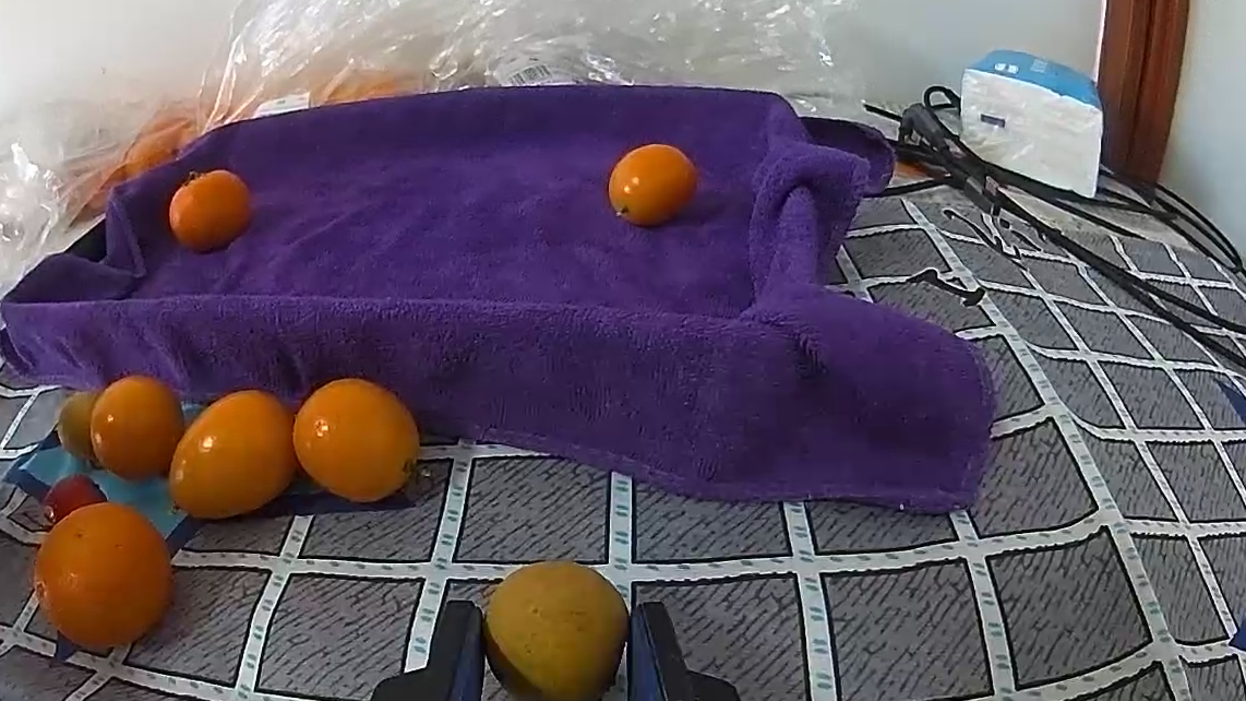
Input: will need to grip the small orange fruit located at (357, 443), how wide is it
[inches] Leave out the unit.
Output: 1.3
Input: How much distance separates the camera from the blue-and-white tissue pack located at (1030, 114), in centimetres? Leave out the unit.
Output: 26.9
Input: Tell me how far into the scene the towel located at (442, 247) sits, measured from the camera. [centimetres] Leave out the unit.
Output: 25.3
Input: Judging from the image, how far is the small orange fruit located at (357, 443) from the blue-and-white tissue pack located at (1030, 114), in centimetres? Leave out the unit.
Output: 37.8
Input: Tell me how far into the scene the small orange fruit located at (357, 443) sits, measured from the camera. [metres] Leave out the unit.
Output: 0.159
